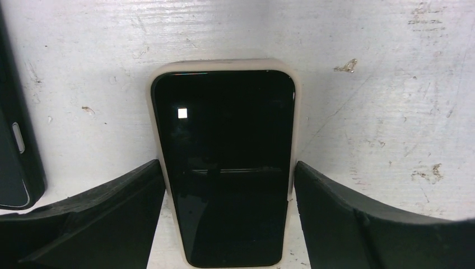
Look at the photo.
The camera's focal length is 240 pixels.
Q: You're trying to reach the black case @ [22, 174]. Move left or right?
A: left
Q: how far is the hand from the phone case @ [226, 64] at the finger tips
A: Looks like 0.062 m.
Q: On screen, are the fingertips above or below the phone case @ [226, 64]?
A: In the shot, the fingertips are below the phone case @ [226, 64].
